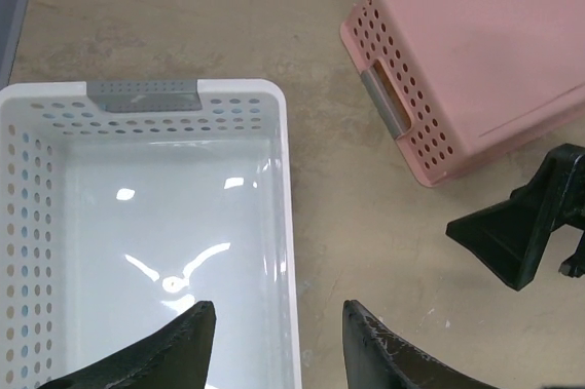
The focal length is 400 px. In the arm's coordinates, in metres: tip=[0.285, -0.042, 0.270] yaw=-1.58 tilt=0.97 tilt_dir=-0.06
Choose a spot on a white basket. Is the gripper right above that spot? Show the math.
White basket: pixel (138, 209)
Going straight down, the gripper lands at: (270, 300)
Gap right in the picture ≈ -0.124 m
Gap up in the picture ≈ 0.083 m
Picture right, in the arm's axes = (cos(yaw), sin(yaw)) = (cos(-1.58), sin(-1.58)) = (-0.009, -1.000)
Picture up, in the arm's axes = (-sin(yaw), cos(yaw)) = (1.000, -0.009)
Move = gap right × picture right + gap up × picture up = -0.124 × (-0.009, -1.000) + 0.083 × (1.000, -0.009) = (0.084, 0.123) m
Target = tip + move = (0.285, -0.042) + (0.084, 0.123) = (0.369, 0.081) m
Length of the move = √(0.084² + 0.123²) = 0.149 m
Lined up (within 0.02 m)? 0.149 ≥ 0.02, so no
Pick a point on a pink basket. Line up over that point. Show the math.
Pink basket: pixel (470, 73)
Going straight down, the gripper lands at: (270, 300)
Gap right in the picture ≈ 0.175 m
Gap up in the picture ≈ 0.204 m
Picture right, in the arm's axes = (cos(yaw), sin(yaw)) = (cos(-1.58), sin(-1.58)) = (-0.009, -1.000)
Picture up, in the arm's axes = (-sin(yaw), cos(yaw)) = (1.000, -0.009)
Move = gap right × picture right + gap up × picture up = 0.175 × (-0.009, -1.000) + 0.204 × (1.000, -0.009) = (0.202, -0.177) m
Target = tip + move = (0.285, -0.042) + (0.202, -0.177) = (0.487, -0.219) m
Length of the move = √(0.202² + (-0.177)²) = 0.269 m
Lined up before moving (within 0.02 m)? 0.269 ≥ 0.02, so no
